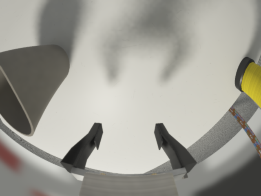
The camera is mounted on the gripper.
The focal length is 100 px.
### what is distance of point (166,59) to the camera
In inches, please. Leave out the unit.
5

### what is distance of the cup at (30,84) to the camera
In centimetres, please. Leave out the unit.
5

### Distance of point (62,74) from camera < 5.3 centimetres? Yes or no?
No

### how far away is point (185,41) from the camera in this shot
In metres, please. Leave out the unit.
0.11

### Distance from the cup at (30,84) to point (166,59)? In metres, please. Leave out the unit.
0.16

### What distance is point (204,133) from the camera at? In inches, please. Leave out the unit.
10

